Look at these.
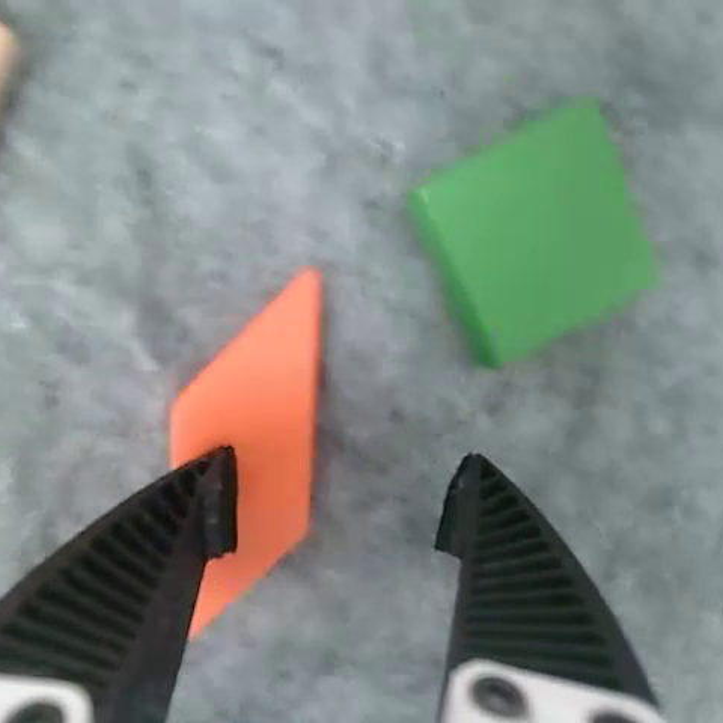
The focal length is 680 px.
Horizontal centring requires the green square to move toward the left.
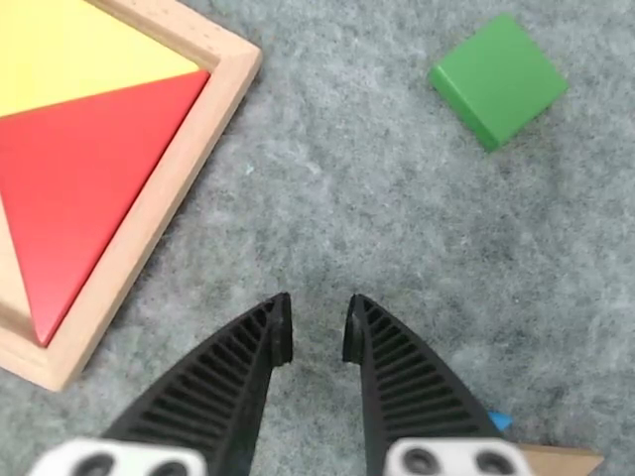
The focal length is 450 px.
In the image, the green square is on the right.
